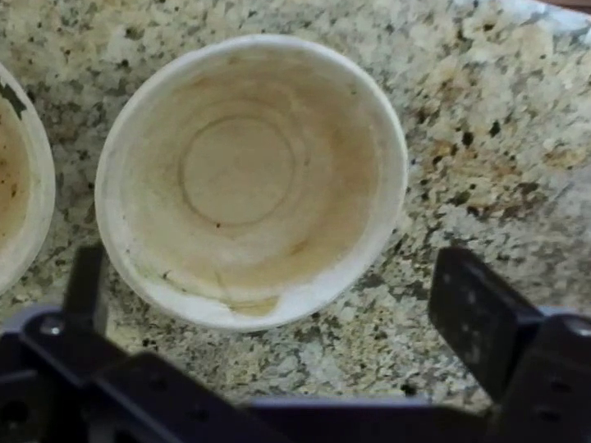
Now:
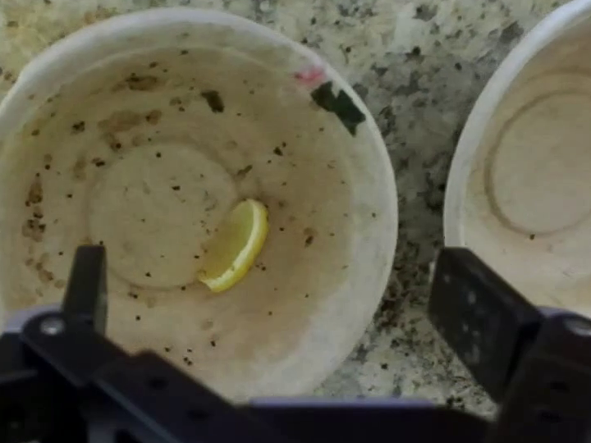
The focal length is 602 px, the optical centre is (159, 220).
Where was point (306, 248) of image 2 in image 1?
[11, 199]
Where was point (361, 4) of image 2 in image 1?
[80, 18]
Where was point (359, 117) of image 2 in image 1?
[22, 107]
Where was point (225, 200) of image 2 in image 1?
out of view
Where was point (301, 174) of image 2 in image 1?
[11, 142]
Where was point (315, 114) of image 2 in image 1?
[0, 98]
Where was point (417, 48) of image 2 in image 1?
[125, 61]
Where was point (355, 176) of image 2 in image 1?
[28, 150]
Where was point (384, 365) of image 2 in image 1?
hidden
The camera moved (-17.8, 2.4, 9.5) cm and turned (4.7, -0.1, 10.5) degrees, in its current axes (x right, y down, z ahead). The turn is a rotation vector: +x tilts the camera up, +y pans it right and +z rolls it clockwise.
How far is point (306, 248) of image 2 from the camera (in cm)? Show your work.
In image 1: (11, 199)
Lens distortion: small
With the camera's turn undone = (11, 199) rotated by (-4.7, 0.1, -10.5) degrees = (15, 275)
Disparity in x = 15 − 306 = -291 px
Pixels from centre = 15 − 159 = -144 px
Depth = (focal length × move right − pixels from centre × move ahead) ÷ disparity = (602 × (-17.8) − (-144) × 9.5) ÷ (-291) = (-10715.6 − (-1368)) ÷ (-291) = -9347.6 ÷ (-291) = 32.1 cm
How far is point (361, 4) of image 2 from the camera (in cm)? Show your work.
In image 1: (80, 18)
Lens distortion: small
With the camera's turn undone = (80, 18) rotated by (-4.7, 0.1, -10.5) degrees = (53, 88)
Disparity in x = 53 − 361 = -308 px
Pixels from centre = 53 − 159 = -106 px
Depth = (focal length × move right − pixels from centre × move ahead) ÷ disparity = (602 × (-17.8) − (-106) × 9.5) ÷ (-308) = (-10715.6 − (-1007)) ÷ (-308) = -9708.6 ÷ (-308) = 31.5 cm
